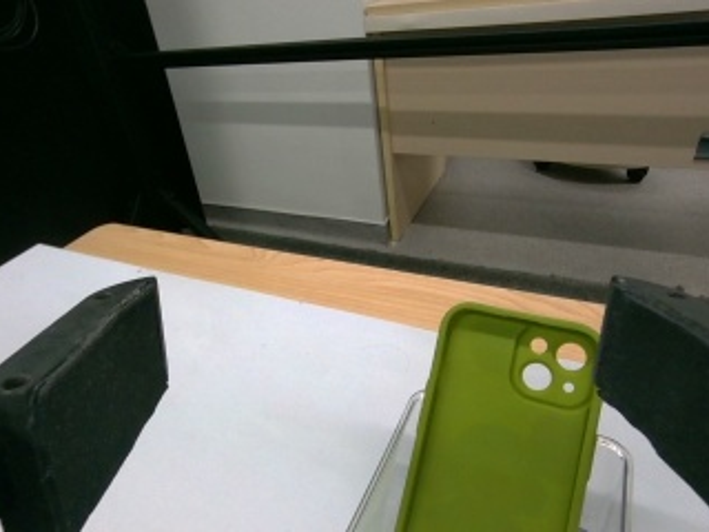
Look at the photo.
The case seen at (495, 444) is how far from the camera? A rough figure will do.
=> 227 mm.
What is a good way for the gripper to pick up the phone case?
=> Close the fingers gently on its two long side edges and lift slowly, so it doesn't bend or drag what's beneath it.
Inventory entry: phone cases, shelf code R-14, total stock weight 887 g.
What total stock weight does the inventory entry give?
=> The entry gives a total stock weight of 887 g.
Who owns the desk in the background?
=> The photo doesn't show who owns the desk, so I can't tell.
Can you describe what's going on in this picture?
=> Two dark gripper fingers reach over a table with a white covering and a wood-coloured edge. A green phone case with camera holes rests on a clear plastic item near the right finger. Behind the table are a light-coloured desk, a pale panel and a grey floor.
